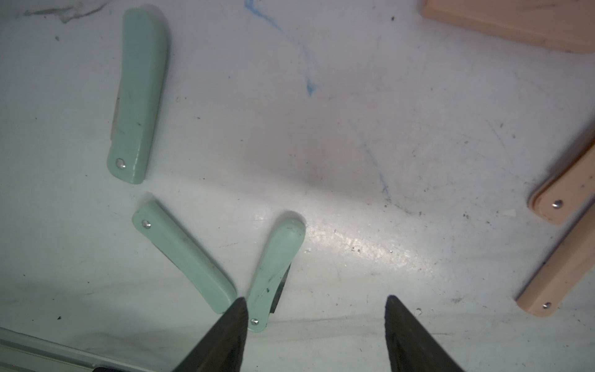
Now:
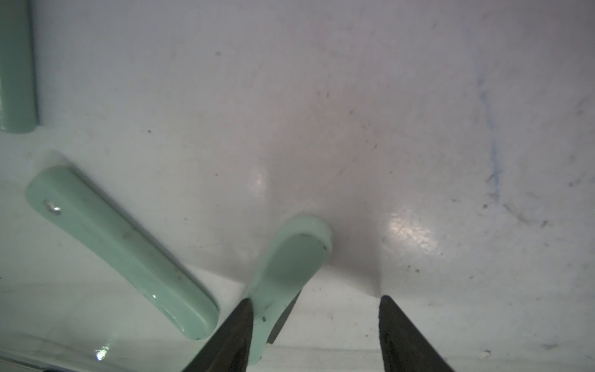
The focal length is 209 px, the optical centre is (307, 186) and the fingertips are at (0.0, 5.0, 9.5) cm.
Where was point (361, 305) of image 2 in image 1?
[329, 279]
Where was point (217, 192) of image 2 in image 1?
[238, 210]
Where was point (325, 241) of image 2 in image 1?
[300, 231]
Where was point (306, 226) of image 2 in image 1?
[289, 223]
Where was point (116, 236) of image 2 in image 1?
[179, 239]
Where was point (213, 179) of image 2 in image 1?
[236, 202]
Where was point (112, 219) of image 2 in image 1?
[176, 230]
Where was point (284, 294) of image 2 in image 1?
[279, 269]
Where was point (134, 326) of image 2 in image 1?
[177, 314]
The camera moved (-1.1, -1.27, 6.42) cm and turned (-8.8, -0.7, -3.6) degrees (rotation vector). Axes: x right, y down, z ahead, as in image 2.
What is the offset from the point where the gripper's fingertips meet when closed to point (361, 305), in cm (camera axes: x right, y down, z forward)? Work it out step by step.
Match in image 1: (329, 279)
Lens distortion: small
With the camera's turn undone = (329, 279) rotated by (8.8, 0.7, 3.6) degrees = (326, 244)
Disparity in y = 244 - 305 = -61 px
Pixels from centre = 244 - 186 = 58 px
Depth = (focal length * move down - pixels from centre * move ahead) / disparity = (209 * (-1.27) - 58 * 6.42) / (-61) = (-265.43 - 372.36) / (-61) = -637.79 / (-61) = 10.5 cm
Right of the camera ~ 2.6 cm
Down from the camera ~ 5.6 cm
Offset = (right, down, depth) - fingertips = (2.6, 5.6, 10.5) - (0.0, 5.0, 9.5) = (2.6, 0.6, 1.0) cm
Is that point where the fingertips would close? maybe
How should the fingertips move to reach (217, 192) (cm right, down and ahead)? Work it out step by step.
Match in image 1: (238, 210)
Lens distortion: small
With the camera's turn undone = (238, 210) rotated by (8.8, 0.7, 3.6) degrees = (241, 174)
Disparity in x = 241 - 217 = 24 px
Pixels from centre = 241 - 307 = -66 px
Depth = (focal length * move right - pixels from centre * move ahead) / disparity = (209 * (-1.1) - (-66) * 6.42) / 24 = (-229.9 - (-423.72)) / 24 = 193.82 / 24 = 8.1 cm
Right of the camera = (x - centre x) * depth / focal length = (217 - 307) * 8.1 / 209 = -3.5 cm
Down from the camera = (y - centre y) * depth / focal length = (192 - 186) * 8.1 / 209 = 0.2 cm
Offset = (right, down, depth) - fingertips = (-3.5, 0.2, 8.1) - (0.0, 5.0, 9.5) = (-3.5, -4.8, -1.4) cm
Is that point where the fingertips would close? no
